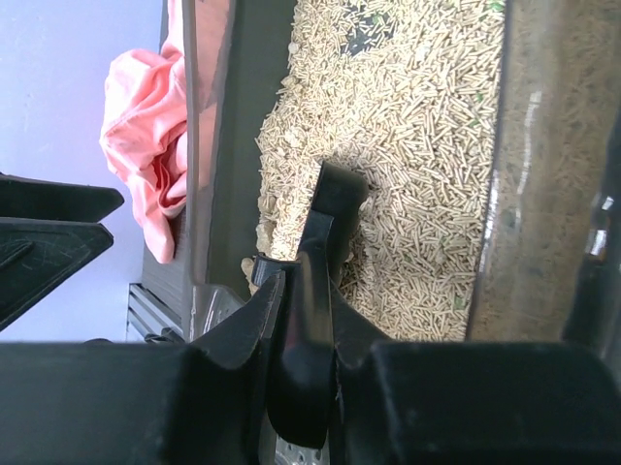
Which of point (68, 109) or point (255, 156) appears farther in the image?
point (68, 109)

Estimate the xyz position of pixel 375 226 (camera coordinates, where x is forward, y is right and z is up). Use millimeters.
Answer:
(227, 42, 6)

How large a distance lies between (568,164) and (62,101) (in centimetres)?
71.1

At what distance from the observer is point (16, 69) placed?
56.4cm

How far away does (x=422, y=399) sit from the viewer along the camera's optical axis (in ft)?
0.102

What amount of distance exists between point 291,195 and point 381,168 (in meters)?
0.083

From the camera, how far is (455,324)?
19.1cm

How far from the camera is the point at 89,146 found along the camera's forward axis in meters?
0.638

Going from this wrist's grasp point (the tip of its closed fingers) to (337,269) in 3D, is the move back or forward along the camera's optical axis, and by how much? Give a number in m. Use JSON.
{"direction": "forward", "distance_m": 0.033}

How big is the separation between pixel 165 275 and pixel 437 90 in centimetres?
47.5

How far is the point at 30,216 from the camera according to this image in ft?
0.876

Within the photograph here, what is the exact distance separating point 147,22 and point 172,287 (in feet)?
1.553

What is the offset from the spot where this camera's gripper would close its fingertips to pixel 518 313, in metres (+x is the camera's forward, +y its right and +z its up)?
(-0.045, 0.061, -0.003)

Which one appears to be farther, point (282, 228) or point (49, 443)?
point (282, 228)

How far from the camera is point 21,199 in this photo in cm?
26.3

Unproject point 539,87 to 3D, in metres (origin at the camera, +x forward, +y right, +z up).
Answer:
(0.093, 0.058, 0.037)

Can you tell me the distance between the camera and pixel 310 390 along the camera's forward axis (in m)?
0.075

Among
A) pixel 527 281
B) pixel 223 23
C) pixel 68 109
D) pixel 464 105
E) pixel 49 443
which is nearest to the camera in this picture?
pixel 49 443

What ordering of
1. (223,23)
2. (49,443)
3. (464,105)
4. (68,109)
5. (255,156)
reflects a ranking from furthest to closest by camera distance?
1. (68,109)
2. (255,156)
3. (223,23)
4. (464,105)
5. (49,443)

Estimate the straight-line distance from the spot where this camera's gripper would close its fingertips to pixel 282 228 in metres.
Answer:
0.142

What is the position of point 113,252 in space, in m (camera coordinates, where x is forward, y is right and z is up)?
(0.684, -0.347, -0.028)

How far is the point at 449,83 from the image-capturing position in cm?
19.7

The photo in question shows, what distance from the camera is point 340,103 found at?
0.265 metres

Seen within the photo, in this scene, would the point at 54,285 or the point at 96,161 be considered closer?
the point at 54,285

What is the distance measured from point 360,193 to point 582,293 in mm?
99

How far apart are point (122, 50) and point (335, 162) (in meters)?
0.579

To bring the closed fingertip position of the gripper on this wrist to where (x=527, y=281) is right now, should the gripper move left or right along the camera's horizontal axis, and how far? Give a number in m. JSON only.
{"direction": "right", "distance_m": 0.062}
